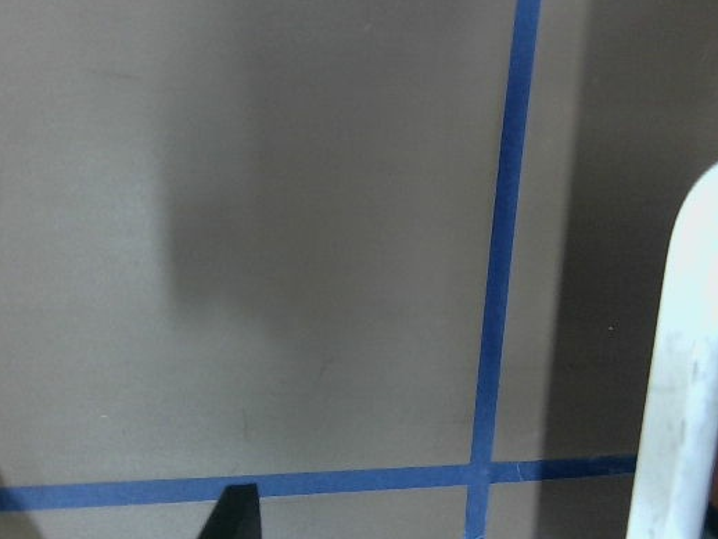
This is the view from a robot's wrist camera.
What's the spacing between the jaw tips and the pale metal handle seen at [689, 387]?
Answer:
Approx. 65 mm
